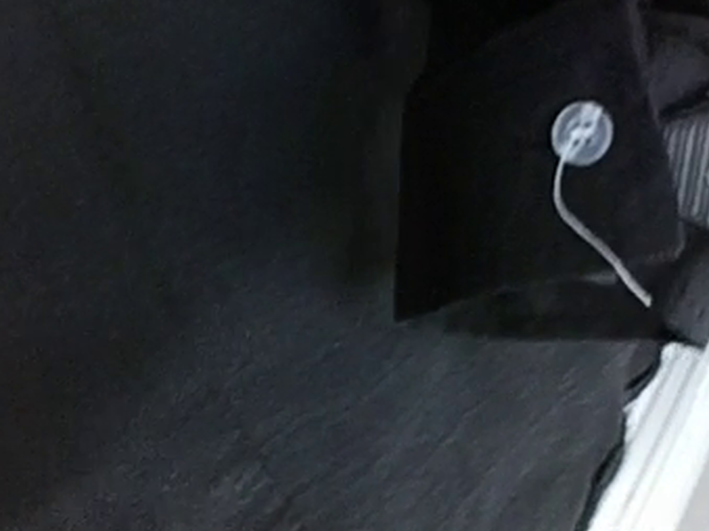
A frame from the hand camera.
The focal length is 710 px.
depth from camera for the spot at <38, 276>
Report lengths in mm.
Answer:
114 mm
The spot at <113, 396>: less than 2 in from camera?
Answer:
No
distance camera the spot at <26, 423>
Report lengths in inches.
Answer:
4.5 in
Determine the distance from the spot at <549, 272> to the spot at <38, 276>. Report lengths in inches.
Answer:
3.5 in
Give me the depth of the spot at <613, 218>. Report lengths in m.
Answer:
0.116 m
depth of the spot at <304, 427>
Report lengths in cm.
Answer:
16.1 cm
